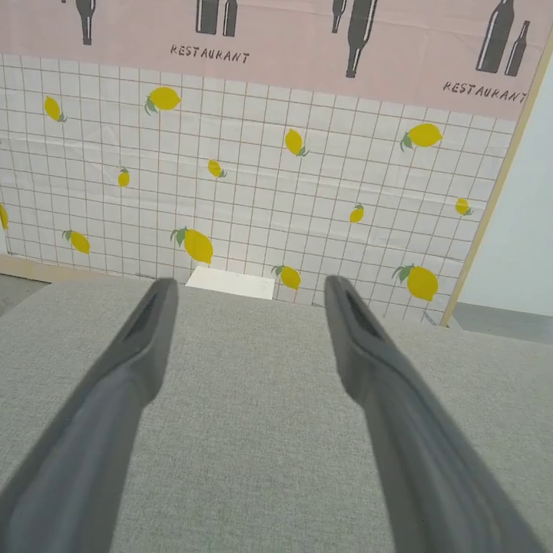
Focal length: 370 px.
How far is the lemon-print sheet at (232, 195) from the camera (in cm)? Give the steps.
Physical span ≈ 46.8 cm
Opposite edges: (222, 269), (248, 83)
Apparent span = sqrt((248 - 222)^2 + (269 - 83)^2) = 188 px
Distance = focal length * physical span / apparent span = 370 * 46.8 / 188 = 92.1 cm
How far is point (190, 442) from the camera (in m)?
0.278
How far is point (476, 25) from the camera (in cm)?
73.0
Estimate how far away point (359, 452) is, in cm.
28.1
